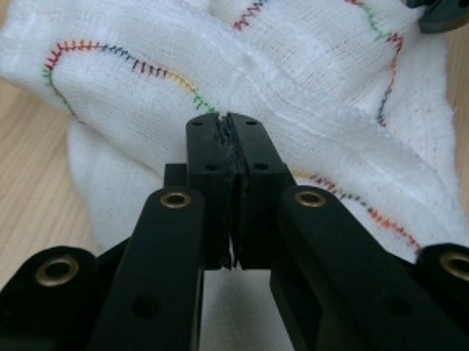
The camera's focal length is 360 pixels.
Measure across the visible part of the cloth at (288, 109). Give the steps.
True size ≈ 14.0 cm
Endpoints: (61, 109), (448, 109)
Apparent size = 448 - 61 = 387 px
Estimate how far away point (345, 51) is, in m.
0.118
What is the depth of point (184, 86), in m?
0.107
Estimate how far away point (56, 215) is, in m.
0.143
